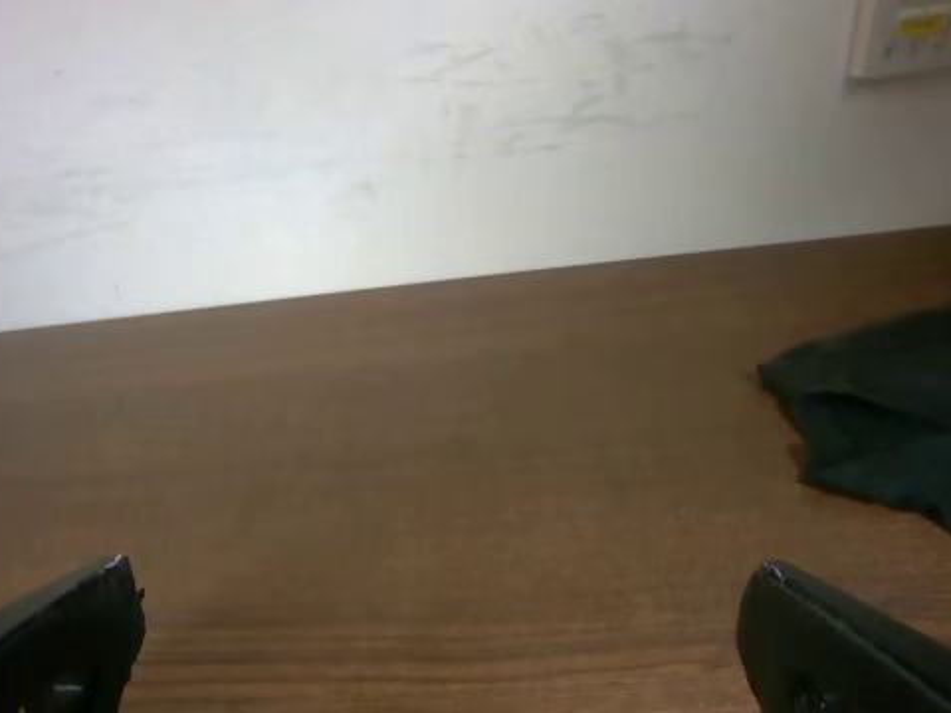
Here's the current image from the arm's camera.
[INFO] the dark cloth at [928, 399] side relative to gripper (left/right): right
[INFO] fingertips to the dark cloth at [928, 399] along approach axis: 26.2 centimeters
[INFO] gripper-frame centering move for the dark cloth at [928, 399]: right by 28.7 centimeters, down by 10.9 centimeters
